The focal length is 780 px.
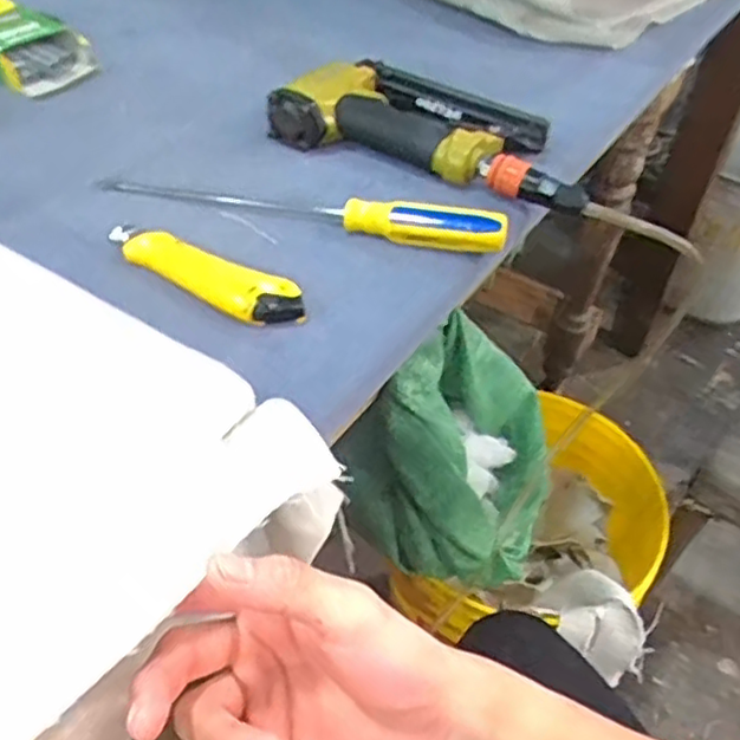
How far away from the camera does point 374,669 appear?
0.31 m

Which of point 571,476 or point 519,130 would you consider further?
point 571,476

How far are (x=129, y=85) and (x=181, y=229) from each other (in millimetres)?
228

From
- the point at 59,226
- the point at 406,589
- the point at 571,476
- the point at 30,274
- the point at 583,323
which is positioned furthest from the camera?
the point at 583,323

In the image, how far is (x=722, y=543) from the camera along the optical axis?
1.25 meters

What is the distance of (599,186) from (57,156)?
0.81 m

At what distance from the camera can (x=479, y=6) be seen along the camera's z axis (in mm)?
845

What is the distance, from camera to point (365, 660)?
31.3 cm

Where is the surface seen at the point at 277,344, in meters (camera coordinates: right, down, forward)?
(-0.057, -0.016, 0.482)

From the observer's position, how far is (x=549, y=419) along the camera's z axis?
1.05 metres

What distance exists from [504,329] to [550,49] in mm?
807

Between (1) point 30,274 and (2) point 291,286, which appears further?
(2) point 291,286

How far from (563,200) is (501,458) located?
266mm

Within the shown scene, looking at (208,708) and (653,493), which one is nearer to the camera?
(208,708)

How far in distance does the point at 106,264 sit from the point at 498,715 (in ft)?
1.24

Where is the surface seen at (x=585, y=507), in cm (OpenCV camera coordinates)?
(29.6, 18.9, 106.8)

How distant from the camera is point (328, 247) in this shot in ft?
1.79

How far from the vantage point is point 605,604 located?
81.1 centimetres

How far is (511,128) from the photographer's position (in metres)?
0.65

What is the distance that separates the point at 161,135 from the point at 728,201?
131.0 centimetres

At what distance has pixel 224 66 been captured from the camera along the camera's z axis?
0.77m

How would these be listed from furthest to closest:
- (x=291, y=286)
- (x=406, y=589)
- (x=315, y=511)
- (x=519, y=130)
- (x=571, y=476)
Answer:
(x=571, y=476) → (x=406, y=589) → (x=519, y=130) → (x=291, y=286) → (x=315, y=511)

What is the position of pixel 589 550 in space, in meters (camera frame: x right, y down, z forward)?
(0.291, 0.239, 1.034)
